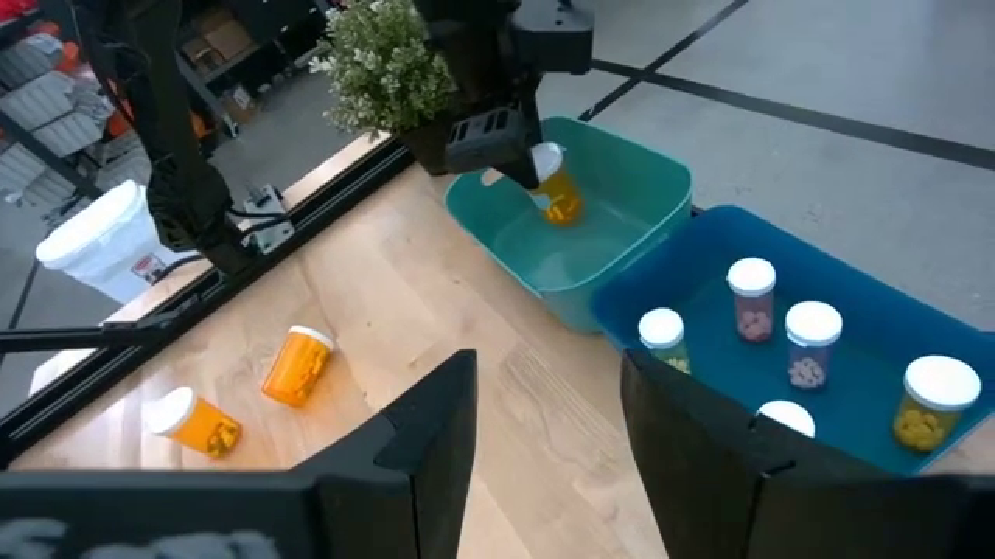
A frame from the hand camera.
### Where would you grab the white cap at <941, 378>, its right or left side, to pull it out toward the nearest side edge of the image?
right

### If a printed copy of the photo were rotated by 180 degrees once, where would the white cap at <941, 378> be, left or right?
left

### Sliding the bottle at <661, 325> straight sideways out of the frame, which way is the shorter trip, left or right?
right

